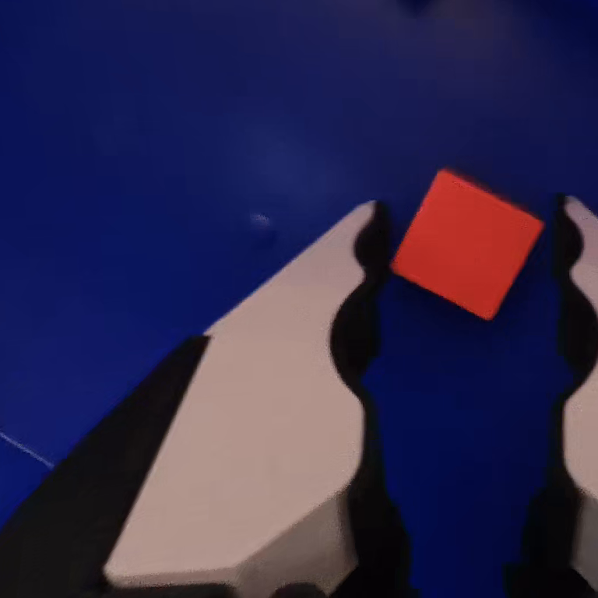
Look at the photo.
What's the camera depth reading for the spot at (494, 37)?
about 14.2 cm
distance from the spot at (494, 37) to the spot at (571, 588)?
about 15.0 cm
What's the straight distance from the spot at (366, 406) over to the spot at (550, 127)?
about 9.7 cm
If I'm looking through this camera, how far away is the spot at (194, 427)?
about 8.7 cm
